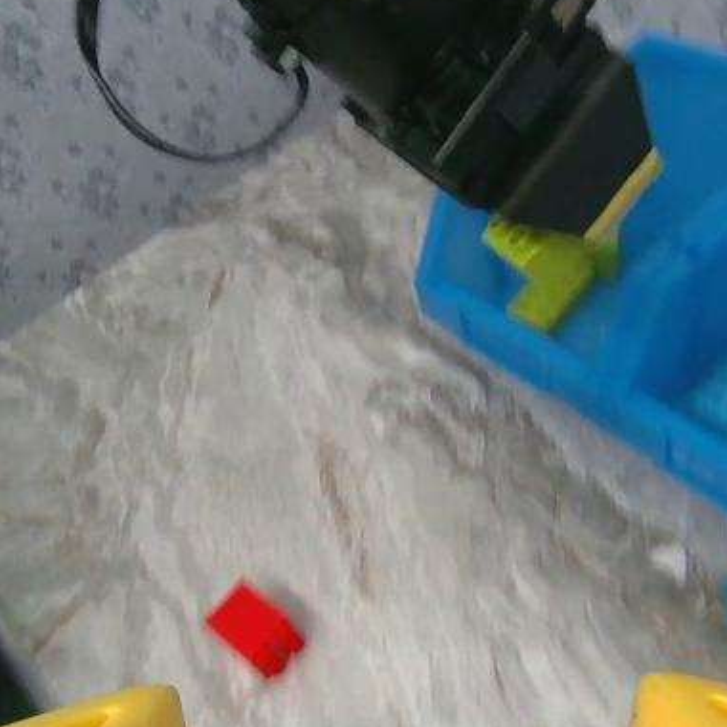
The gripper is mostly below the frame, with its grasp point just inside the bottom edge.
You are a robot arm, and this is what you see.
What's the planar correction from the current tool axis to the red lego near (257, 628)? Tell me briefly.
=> Go 2.9 inches left and 7.3 inches down.
